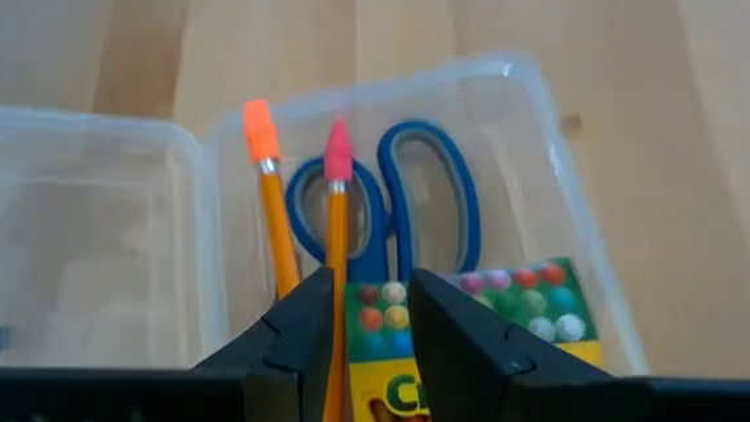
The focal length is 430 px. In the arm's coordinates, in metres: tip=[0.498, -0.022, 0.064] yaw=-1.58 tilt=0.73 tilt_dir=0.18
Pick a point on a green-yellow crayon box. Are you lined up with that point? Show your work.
Green-yellow crayon box: at (386, 347)
Where the gripper would land if it went straight down: (380, 307)
Error right in the image ≈ 0.001 m
Error up in the image ≈ -0.012 m
Image right, in the arm's axes = (cos(yaw), sin(yaw)) = (cos(-1.58), sin(-1.58)) = (-0.009, -1.000)
Image up, in the arm's axes = (-sin(yaw), cos(yaw)) = (1.000, -0.009)
Move = error right × image right + error up × image up = 0.001 × (-0.009, -1.000) + (-0.012) × (1.000, -0.009) = (-0.012, -0.001) m
New position = tip + move = (0.498, -0.022) + (-0.012, -0.001) = (0.486, -0.023) m
Distance to move = √((-0.012)² + (-0.001)²) = 0.012 m
Lined up (within 0.02 m)? 0.012 < 0.02, so yes
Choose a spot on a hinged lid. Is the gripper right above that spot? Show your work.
Hinged lid: at (42, 226)
Where the gripper would land if it went straight down: (380, 307)
Error right in the image ≈ -0.172 m
Error up in the image ≈ 0.051 m
Image right, in the arm's axes = (cos(yaw), sin(yaw)) = (cos(-1.58), sin(-1.58)) = (-0.009, -1.000)
Image up, in the arm's axes = (-sin(yaw), cos(yaw)) = (1.000, -0.009)
Move = error right × image right + error up × image up = -0.172 × (-0.009, -1.000) + 0.051 × (1.000, -0.009) = (0.053, 0.172) m
New position = tip + move = (0.498, -0.022) + (0.053, 0.172) = (0.551, 0.150) m
Distance to move = √(0.053² + 0.172²) = 0.180 m
Lined up (within 0.02 m)? 0.180 ≥ 0.02, so no
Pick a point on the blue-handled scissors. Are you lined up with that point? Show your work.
Blue-handled scissors: at (428, 201)
Where the gripper would land if it went straight down: (380, 307)
Error right in the image ≈ 0.020 m
Error up in the image ≈ 0.049 m
Image right, in the arm's axes = (cos(yaw), sin(yaw)) = (cos(-1.58), sin(-1.58)) = (-0.009, -1.000)
Image up, in the arm's axes = (-sin(yaw), cos(yaw)) = (1.000, -0.009)
Move = error right × image right + error up × image up = 0.020 × (-0.009, -1.000) + 0.049 × (1.000, -0.009) = (0.049, -0.020) m
New position = tip + move = (0.498, -0.022) + (0.049, -0.020) = (0.547, -0.042) m
Distance to move = √(0.049² + (-0.020)²) = 0.053 m
Lined up (within 0.02 m)? 0.053 ≥ 0.02, so no
